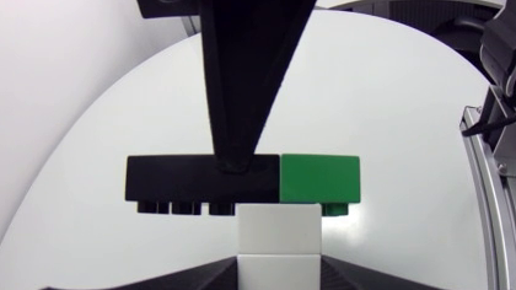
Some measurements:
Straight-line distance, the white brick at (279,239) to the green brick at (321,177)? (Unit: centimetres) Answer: 2.9 cm
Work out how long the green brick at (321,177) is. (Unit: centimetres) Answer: 3.2 cm
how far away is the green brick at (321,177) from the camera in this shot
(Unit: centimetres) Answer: 10.8 cm
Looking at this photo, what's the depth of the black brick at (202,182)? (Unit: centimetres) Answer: 10.7 cm
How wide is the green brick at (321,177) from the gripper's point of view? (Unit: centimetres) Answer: 1.9 cm
